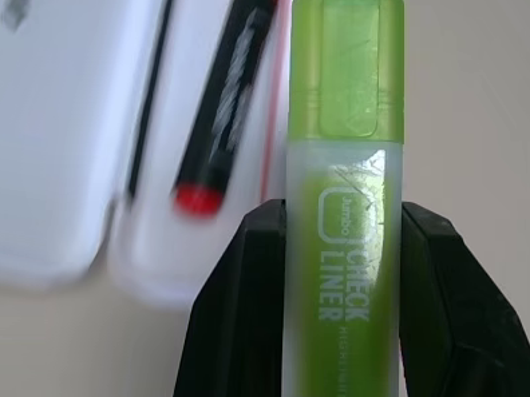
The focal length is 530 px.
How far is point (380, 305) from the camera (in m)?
0.10
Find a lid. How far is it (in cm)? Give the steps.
Location: (348, 31)
Endpoints: (291, 66), (402, 66)
Size in pixels = 402 - 291 = 111 px
Real size ≈ 2.4 cm
Depth = focal length × real size / size in pixels = 530 × 2.4 / 111 = 11.5 cm
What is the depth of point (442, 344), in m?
0.08
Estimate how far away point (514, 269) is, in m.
0.18
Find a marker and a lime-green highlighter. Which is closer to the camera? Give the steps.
Marker: at (217, 130), depth ≈ 18.8 cm
Lime-green highlighter: at (345, 120), depth ≈ 10.9 cm
Compare the depths: 10.9 < 18.8
Closer to the camera: lime-green highlighter
